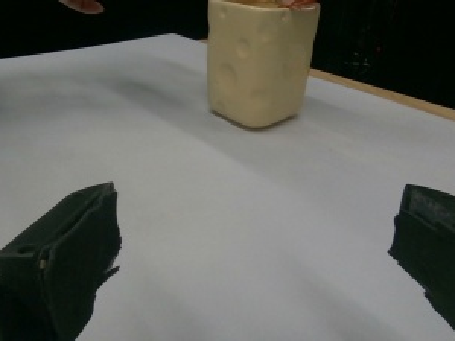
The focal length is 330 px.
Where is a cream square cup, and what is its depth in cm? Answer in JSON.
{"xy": [260, 34], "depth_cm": 27.4}
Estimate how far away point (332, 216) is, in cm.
22.9
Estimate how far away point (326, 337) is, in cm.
15.7
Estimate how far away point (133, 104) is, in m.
0.38
